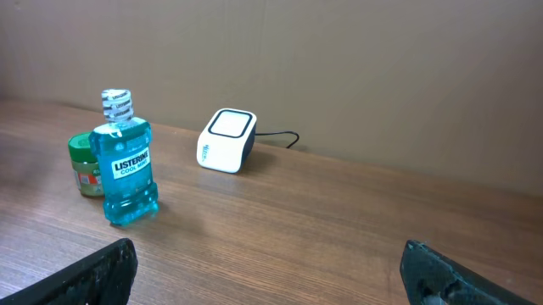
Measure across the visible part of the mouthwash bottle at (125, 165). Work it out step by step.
Actual size ≈ 17.2 cm
Opposite edges: (112, 89), (135, 218)
Size in the image = √((135 - 112)² + (218 - 89)²) = 131 px
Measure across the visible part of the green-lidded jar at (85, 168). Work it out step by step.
Actual size ≈ 9.3 cm
Opposite edges: (77, 135), (93, 196)
Size in the image = √((93 - 77)² + (196 - 135)²) = 63 px
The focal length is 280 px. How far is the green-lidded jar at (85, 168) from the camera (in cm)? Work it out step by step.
Depth = focal length × actual size / size in the image = 280 × 9.3 / 63 = 41.3 cm
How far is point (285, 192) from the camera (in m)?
0.479
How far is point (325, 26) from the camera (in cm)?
55.2
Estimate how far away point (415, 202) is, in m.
0.491
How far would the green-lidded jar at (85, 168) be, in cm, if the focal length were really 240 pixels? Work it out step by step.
Depth = focal length × actual size / size in the image = 240 × 9.3 / 63 = 35.4 cm
